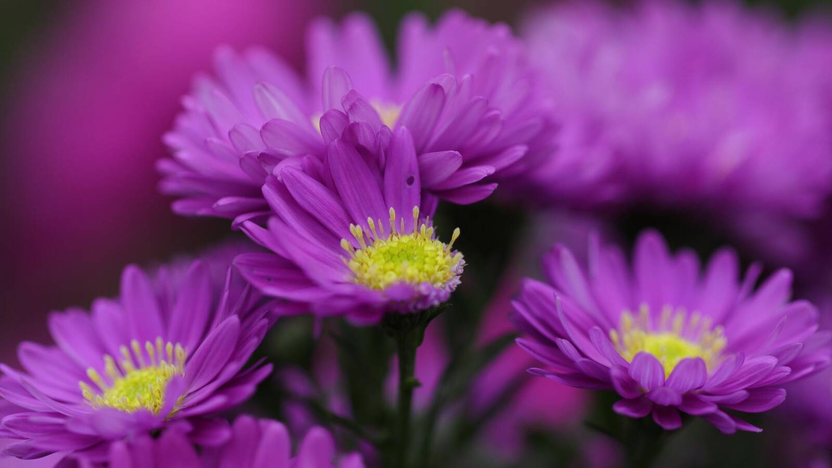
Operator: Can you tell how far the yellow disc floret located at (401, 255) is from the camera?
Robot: 103 mm
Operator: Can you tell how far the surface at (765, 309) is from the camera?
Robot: 114 mm
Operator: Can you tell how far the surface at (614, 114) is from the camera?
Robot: 143 mm
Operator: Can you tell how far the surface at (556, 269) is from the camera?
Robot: 110 mm
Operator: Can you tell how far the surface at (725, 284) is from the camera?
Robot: 118 mm
